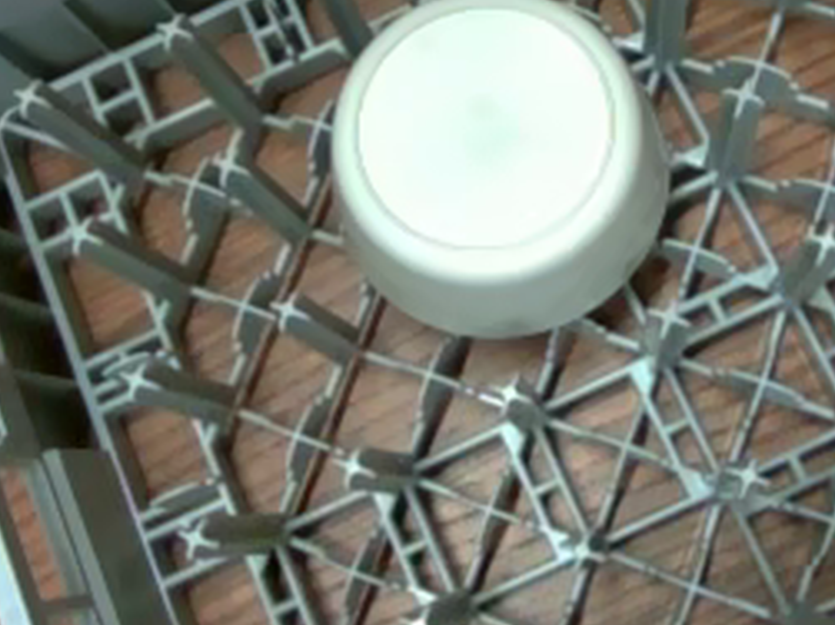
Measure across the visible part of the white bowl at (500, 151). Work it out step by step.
Physical span ≈ 10.0 cm
Edges: (340, 202), (653, 123)
Apparent span = sqrt((653 - 340)^2 + (202 - 123)^2) = 323 px
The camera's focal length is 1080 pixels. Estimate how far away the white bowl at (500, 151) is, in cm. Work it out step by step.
Distance from the camera = focal length * physical span / apparent span = 1080 * 10.0 / 323 = 33.4 cm
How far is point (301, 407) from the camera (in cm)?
41.6
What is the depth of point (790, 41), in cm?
42.3
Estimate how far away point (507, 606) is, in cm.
39.5
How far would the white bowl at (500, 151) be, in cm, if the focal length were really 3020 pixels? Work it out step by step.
Distance from the camera = focal length * physical span / apparent span = 3020 * 10.0 / 323 = 93.5 cm
